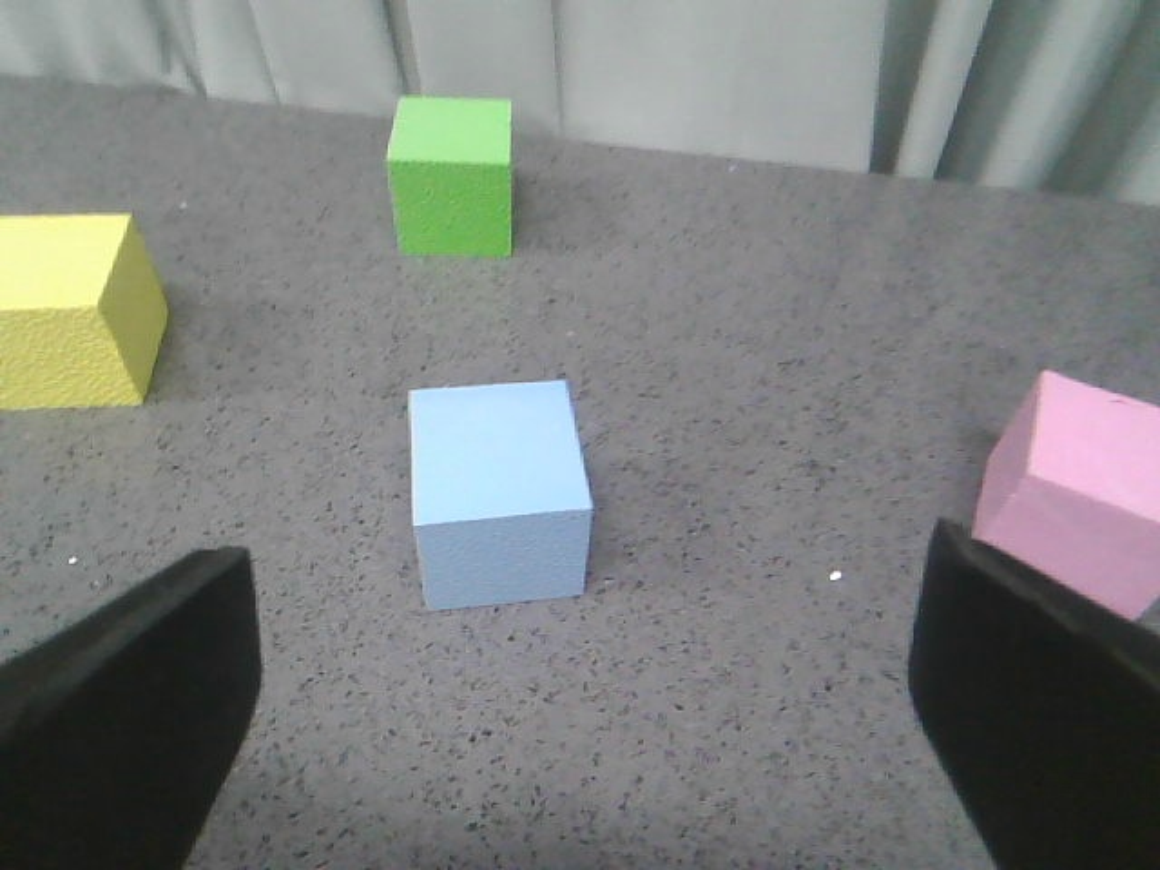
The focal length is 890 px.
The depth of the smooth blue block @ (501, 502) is 30.0 cm.
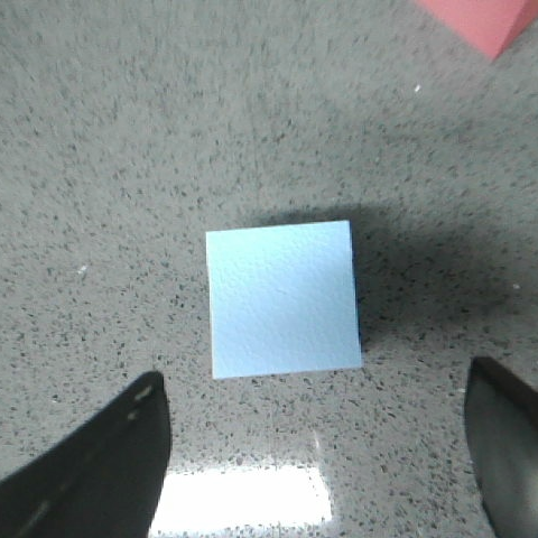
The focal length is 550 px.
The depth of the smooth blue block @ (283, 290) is 22.5 cm.
